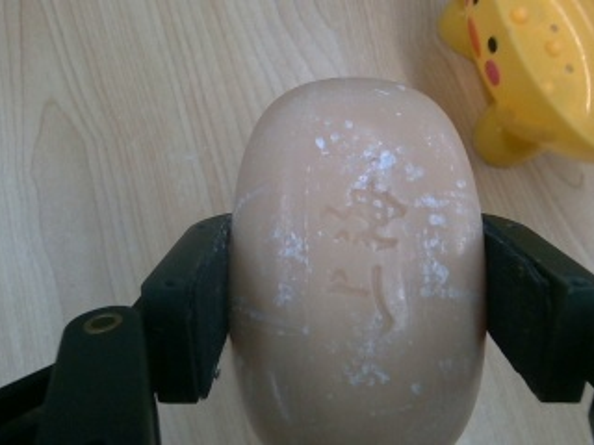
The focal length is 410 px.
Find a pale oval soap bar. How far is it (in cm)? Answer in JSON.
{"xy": [357, 247], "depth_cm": 7.4}
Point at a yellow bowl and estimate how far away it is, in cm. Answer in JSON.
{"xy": [589, 62], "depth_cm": 16.6}
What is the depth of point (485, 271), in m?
0.084
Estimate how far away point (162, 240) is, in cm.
16.5
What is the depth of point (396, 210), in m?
0.076
